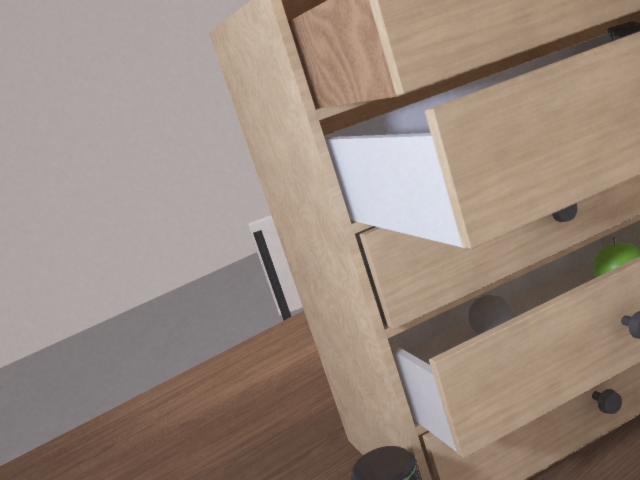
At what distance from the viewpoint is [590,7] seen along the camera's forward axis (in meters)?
0.539

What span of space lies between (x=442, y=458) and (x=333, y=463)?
250 millimetres

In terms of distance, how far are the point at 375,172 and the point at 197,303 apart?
4.174 m

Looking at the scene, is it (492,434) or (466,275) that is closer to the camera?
(492,434)

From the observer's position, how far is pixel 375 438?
0.850 metres

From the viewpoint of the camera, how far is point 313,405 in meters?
1.122

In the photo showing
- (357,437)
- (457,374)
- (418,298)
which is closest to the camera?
(457,374)

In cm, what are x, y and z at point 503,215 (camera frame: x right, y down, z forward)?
(12.9, -1.7, 49.3)

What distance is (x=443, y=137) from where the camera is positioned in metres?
0.469

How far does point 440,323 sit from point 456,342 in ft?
0.145

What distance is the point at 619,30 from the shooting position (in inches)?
28.48

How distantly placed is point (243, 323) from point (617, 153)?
3541 mm

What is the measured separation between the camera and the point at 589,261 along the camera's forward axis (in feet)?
3.262

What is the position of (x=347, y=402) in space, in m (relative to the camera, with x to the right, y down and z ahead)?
(0.036, 0.211, 0.910)

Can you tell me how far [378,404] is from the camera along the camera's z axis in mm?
784

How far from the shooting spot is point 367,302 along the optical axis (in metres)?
0.691

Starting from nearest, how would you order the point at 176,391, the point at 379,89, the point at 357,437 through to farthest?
1. the point at 379,89
2. the point at 357,437
3. the point at 176,391

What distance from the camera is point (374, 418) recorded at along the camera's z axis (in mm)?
821

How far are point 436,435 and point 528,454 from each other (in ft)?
0.458

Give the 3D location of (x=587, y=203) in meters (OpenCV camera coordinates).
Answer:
(0.289, -0.039, 0.757)

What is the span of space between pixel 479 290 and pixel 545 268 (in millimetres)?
274

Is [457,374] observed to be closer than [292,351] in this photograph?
Yes
